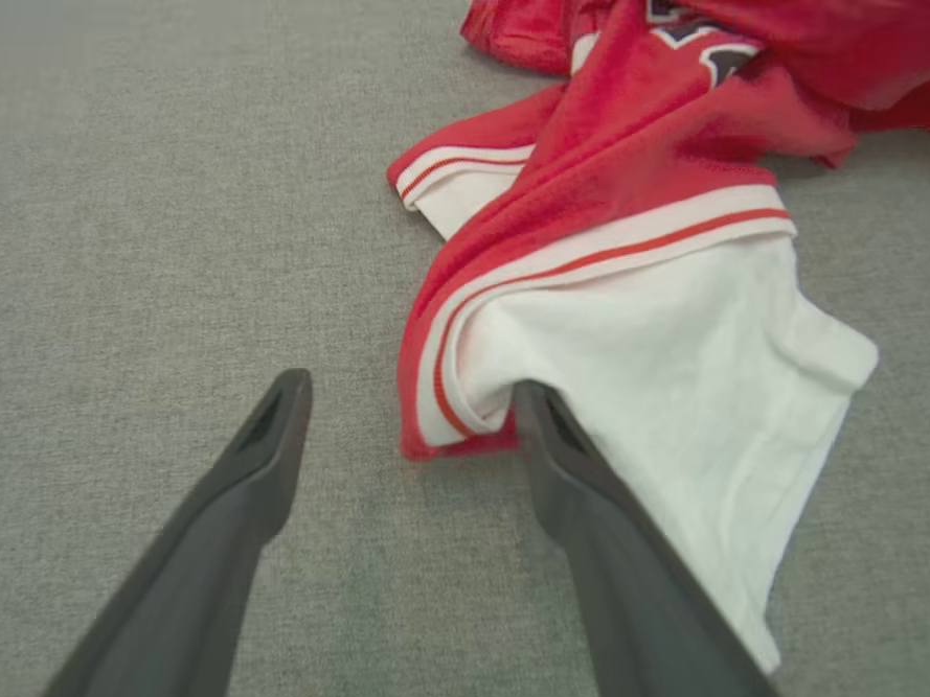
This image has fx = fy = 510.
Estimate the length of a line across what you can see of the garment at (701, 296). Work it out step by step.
Physical size ≈ 17.1 cm
Edges: (395, 187), (876, 358)
Size in the image = √((876 - 395)² + (358 - 187)²) = 510 px
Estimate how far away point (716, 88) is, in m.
0.141
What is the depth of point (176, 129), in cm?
23.4
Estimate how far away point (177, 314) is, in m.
0.186
